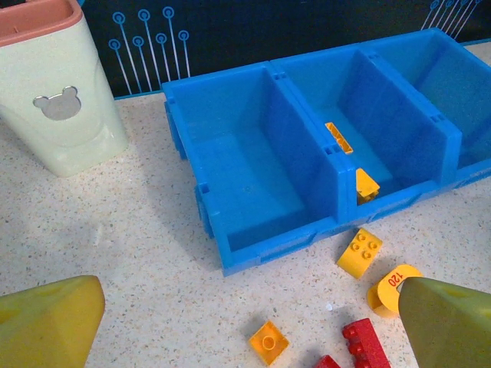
> For the gripper to line up with the small orange lego at pixel column 268, row 341, what vertical move in the tool frame is needed (centimetres)? Use signs: + is up.
-21.3
> Please tell me the depth of the yellow brick at pixel column 355, row 261 as seen from the camera. Use centimetres.
36.0
> Does the yellow brick at pixel column 355, row 261 appear on the left or right relative to the tool tip?
right
> Distance of the blue tray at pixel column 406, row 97 from the gripper fingertips (centimetres)?
39.3
> Please report the left/right offset of the small orange lego at pixel column 268, row 341 from the gripper. Use centimetres. Positive means right.
2.1
> Please estimate how far the small orange lego at pixel column 268, row 341 lies ahead of the gripper tips along its pointing axis. Use centimetres.
13.3
